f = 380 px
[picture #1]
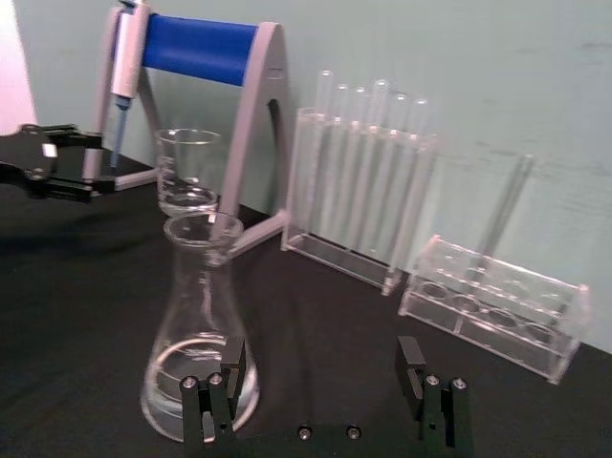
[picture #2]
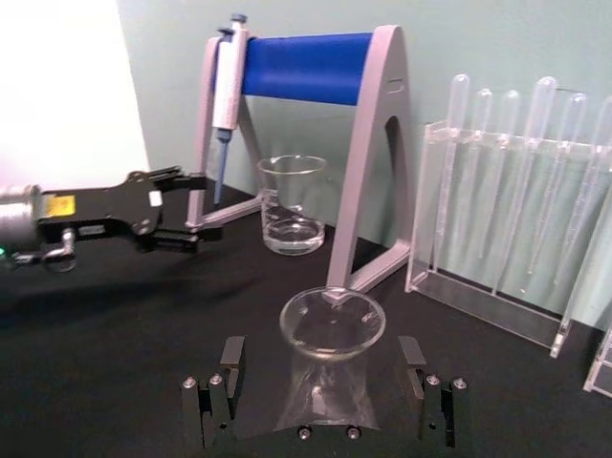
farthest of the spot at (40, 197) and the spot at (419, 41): spot at (419, 41)
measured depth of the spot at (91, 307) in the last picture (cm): 41.1
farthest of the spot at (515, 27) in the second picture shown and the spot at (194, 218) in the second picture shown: spot at (194, 218) in the second picture shown
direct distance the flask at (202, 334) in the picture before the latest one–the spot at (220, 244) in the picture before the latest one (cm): 6.3
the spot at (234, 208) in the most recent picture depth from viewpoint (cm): 63.2
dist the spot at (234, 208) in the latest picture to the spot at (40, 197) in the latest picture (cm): 33.3
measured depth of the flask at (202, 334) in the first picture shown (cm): 23.9
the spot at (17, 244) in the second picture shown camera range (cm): 29.9
